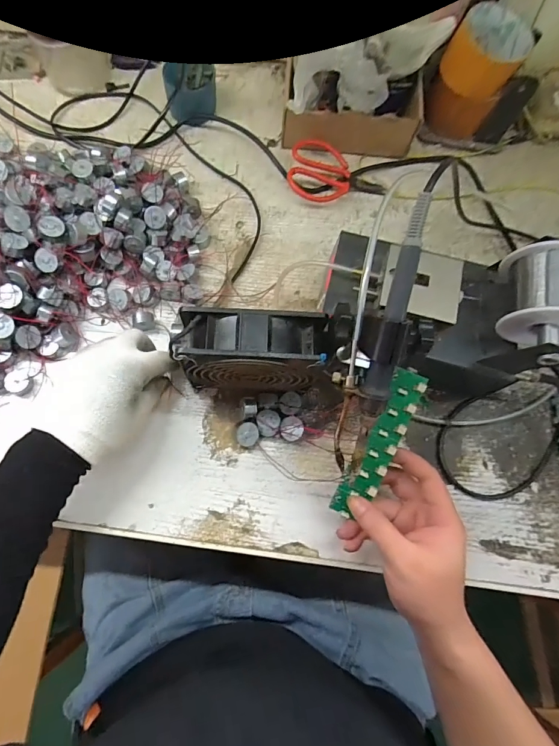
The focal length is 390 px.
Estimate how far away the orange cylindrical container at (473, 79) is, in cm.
47.1
